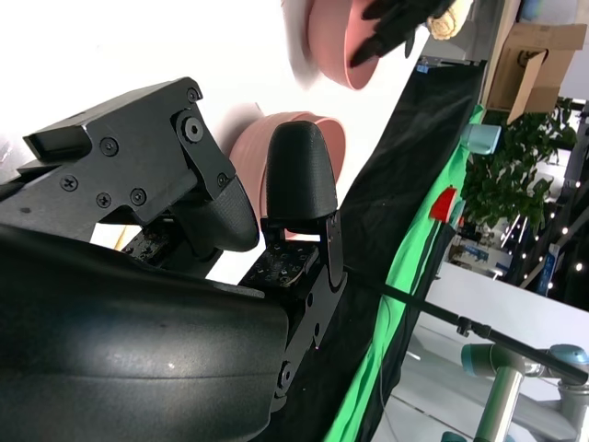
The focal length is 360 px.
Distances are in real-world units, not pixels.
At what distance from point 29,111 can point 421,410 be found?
7.530 feet

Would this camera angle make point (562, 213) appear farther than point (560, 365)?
Yes

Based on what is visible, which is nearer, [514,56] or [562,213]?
[514,56]

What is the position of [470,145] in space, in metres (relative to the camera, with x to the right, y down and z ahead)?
(0.478, -0.217, 0.993)

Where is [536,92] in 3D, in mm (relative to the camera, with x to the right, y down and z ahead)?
(1175, -644, 1762)

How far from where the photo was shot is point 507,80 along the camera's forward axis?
1.722m

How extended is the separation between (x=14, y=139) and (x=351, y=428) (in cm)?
96.0

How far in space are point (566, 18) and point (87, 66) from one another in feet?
7.517

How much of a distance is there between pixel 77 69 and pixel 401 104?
879mm

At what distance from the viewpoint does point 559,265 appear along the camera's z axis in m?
4.331

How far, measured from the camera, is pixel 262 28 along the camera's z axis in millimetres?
321

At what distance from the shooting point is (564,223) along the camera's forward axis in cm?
416.1

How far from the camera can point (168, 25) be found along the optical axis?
0.776ft

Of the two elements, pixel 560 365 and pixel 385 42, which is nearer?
pixel 385 42

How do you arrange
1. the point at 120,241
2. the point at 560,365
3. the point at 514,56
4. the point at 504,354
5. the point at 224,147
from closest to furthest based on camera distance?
the point at 120,241, the point at 224,147, the point at 560,365, the point at 504,354, the point at 514,56

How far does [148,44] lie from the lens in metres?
0.228

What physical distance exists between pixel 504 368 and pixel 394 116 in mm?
998

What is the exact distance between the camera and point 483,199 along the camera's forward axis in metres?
2.909

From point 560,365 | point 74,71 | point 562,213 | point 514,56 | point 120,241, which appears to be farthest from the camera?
point 562,213

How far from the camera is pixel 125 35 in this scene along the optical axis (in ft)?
0.699

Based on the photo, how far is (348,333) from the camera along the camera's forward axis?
2.939 ft

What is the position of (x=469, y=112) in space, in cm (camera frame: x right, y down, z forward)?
(46.7, -29.9, 97.3)

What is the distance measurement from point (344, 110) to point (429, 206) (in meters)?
0.468
